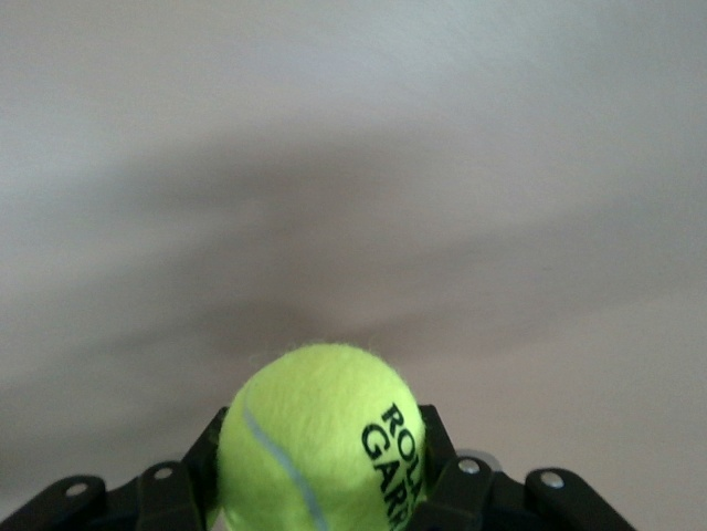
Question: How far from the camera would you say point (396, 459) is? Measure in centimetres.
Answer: About 12.3 centimetres from the camera.

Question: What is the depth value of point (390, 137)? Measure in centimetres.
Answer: Close to 19.3 centimetres.

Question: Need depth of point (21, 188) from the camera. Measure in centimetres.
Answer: Its depth is about 19.8 centimetres.

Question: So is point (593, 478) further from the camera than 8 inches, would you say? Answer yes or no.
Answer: yes

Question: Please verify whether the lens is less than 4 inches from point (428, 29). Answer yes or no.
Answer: no

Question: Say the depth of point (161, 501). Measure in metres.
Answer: The camera is 0.098 metres from point (161, 501).

